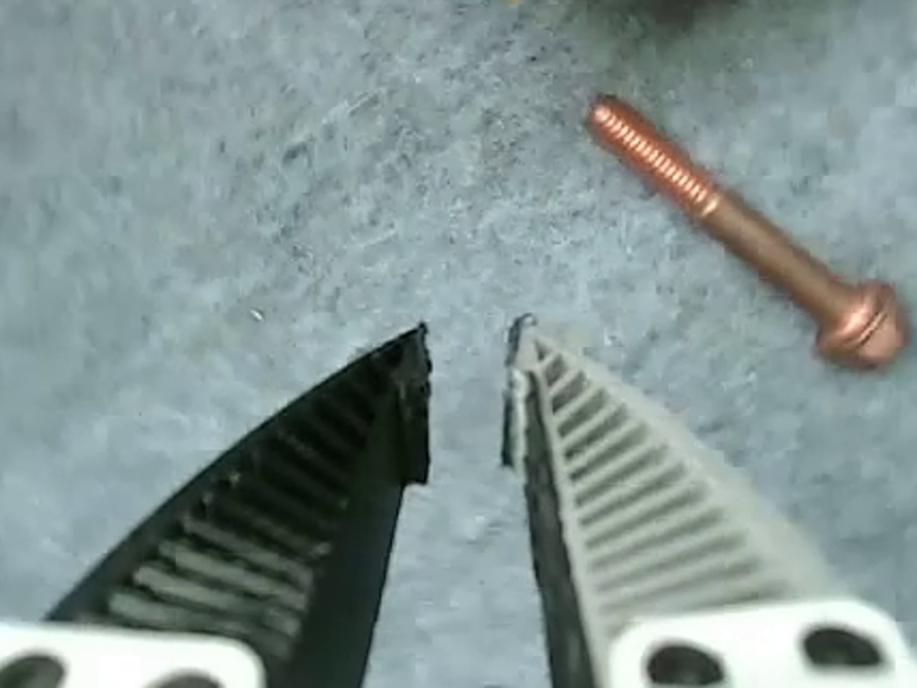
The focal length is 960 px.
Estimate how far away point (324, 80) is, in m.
0.199
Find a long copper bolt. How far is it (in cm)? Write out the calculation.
Pixel: (742, 234)
Opposite edges: (604, 146), (901, 350)
Size in pixels = √((901 - 604)² + (350 - 146)²) = 360 px
Real size ≈ 7.2 cm
Distance = focal length · real size / size in pixels = 960 · 7.2 / 360 = 19.2 cm
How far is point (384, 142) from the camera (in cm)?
20.1
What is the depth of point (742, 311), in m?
0.201
